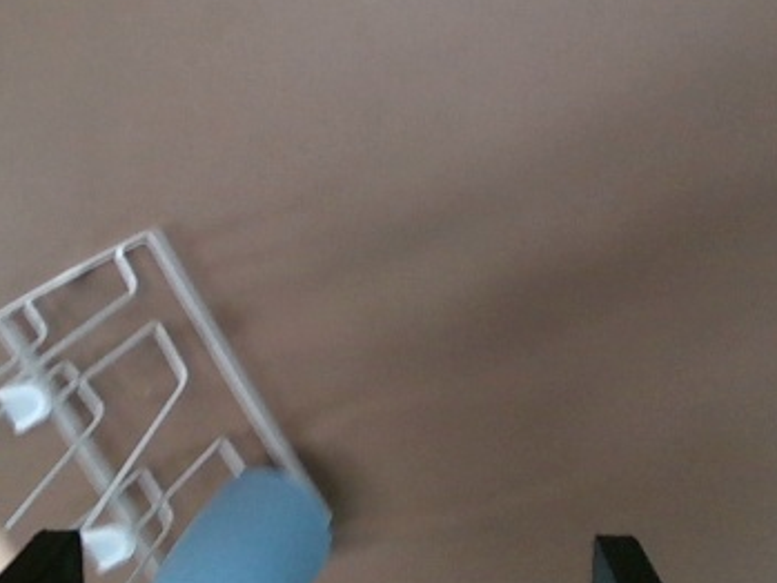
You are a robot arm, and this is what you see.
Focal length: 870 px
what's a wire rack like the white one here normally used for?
holding or drying dishes
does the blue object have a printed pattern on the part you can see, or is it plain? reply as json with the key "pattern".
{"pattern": "plain"}
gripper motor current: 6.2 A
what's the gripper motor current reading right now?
6.2 A
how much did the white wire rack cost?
can't tell from the photo
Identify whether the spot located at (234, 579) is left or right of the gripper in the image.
left
